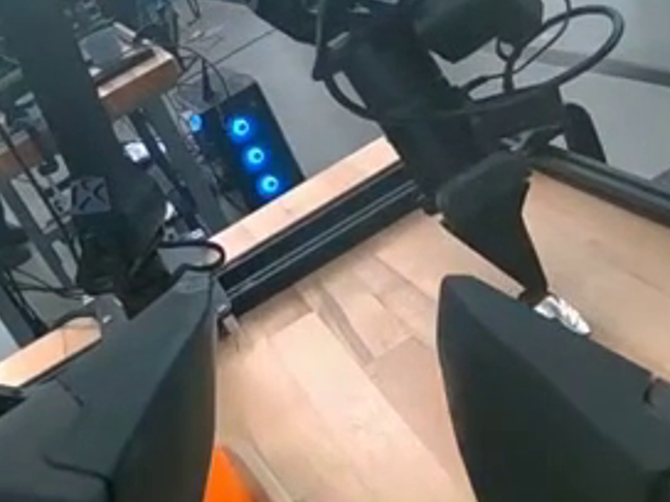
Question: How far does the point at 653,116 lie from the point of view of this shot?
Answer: It's roughly 2463 mm from the lens.

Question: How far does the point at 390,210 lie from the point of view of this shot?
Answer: It's roughly 783 mm from the lens.

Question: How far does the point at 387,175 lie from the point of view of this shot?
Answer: It's roughly 828 mm from the lens.

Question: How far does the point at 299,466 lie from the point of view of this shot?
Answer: It's roughly 559 mm from the lens.

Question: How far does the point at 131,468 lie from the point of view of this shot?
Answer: It's roughly 63 mm from the lens.

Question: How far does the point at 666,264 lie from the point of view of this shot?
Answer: It's roughly 579 mm from the lens.

